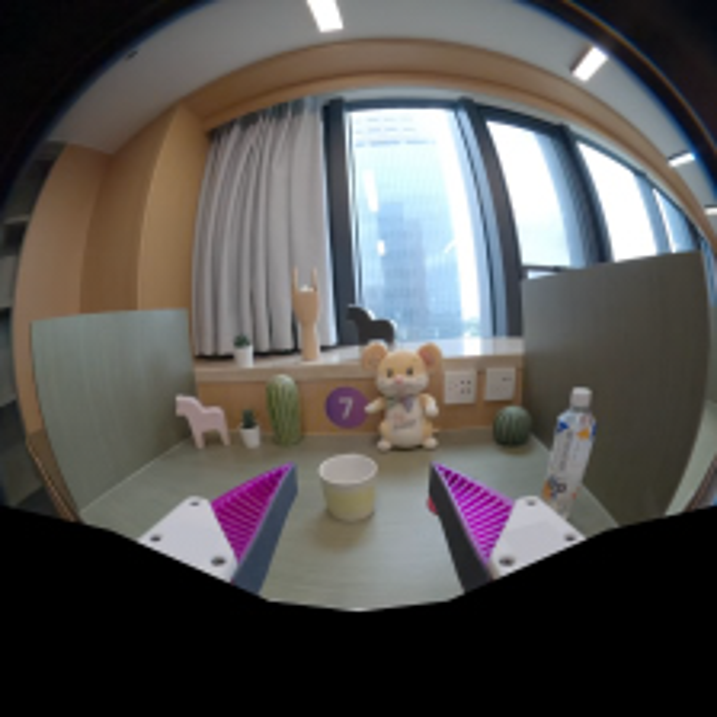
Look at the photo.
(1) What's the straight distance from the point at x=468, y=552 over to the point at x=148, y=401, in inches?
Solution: 30.4
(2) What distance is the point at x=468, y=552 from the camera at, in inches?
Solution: 3.0
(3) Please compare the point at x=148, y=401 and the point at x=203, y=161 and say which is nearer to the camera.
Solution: point at x=148, y=401
